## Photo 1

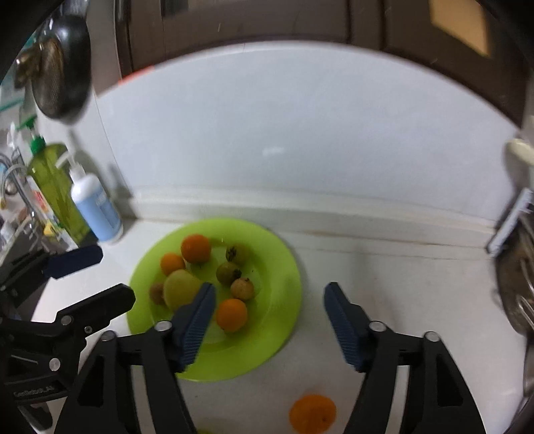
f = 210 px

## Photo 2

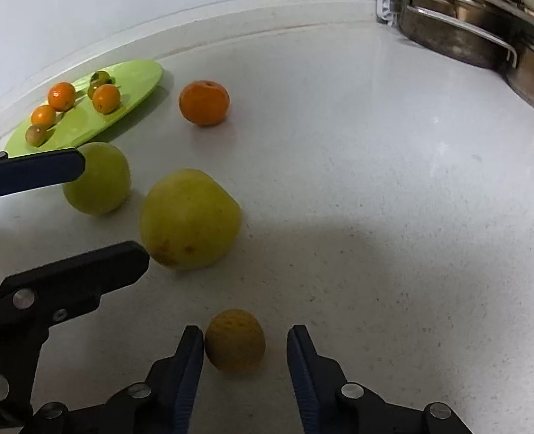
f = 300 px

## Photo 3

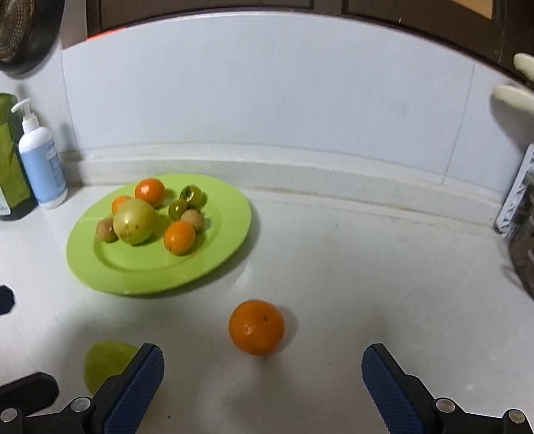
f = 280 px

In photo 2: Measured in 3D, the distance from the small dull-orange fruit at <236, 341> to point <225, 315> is 12 mm.
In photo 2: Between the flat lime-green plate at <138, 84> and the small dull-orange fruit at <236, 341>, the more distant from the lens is the flat lime-green plate.
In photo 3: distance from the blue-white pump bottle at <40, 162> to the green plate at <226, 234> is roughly 320 mm
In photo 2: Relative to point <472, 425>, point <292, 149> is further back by 126 mm.
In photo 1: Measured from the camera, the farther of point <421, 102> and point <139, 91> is point <139, 91>.
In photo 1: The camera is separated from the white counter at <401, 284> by 229 mm.
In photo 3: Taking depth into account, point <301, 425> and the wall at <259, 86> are 363 mm apart.
